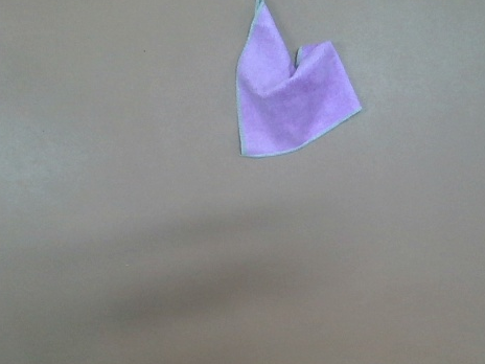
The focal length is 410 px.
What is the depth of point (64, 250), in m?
0.621
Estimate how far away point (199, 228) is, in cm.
61.5
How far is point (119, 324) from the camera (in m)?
0.644
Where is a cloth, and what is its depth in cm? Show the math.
Pixel: (290, 101)
Endpoints: (236, 78), (345, 71)
Apparent span = sqrt((345 - 236)^2 + (78 - 71)^2) = 109 px
Physical span: about 15.4 cm
Distance from the camera = focal length * physical span / apparent span = 410 * 15.4 / 109 = 57.9 cm
